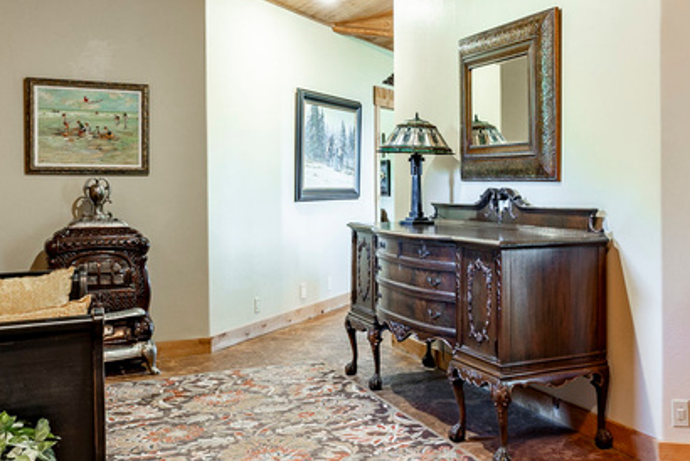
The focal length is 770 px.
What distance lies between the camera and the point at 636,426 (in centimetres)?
330

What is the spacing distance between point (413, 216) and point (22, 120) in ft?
9.01

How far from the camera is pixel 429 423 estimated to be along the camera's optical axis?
13.0 feet

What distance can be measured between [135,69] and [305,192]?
73.6 inches

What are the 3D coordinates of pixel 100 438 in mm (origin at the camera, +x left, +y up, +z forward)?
(812, -722, 3030)

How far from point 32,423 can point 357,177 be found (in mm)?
5387

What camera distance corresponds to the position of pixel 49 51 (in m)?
5.67

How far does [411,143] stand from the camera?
466 centimetres

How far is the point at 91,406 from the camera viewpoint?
3.00 m

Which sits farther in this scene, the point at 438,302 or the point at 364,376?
the point at 364,376

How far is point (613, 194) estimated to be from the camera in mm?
3428

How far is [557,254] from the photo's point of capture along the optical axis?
11.1ft

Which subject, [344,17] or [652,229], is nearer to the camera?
[652,229]

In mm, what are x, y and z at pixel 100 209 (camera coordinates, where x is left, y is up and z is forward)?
(1547, 158, 5660)

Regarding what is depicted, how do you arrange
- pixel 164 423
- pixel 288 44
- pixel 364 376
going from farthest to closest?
pixel 288 44
pixel 364 376
pixel 164 423

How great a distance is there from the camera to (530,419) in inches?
156

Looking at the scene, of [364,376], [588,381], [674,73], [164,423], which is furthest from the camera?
[364,376]

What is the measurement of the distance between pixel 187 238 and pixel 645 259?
363 cm

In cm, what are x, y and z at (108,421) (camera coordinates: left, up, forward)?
(114, -97, 441)

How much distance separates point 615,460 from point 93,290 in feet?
11.4

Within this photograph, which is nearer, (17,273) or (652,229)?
(652,229)

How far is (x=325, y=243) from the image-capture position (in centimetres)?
757

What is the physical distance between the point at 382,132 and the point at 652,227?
5.73 metres
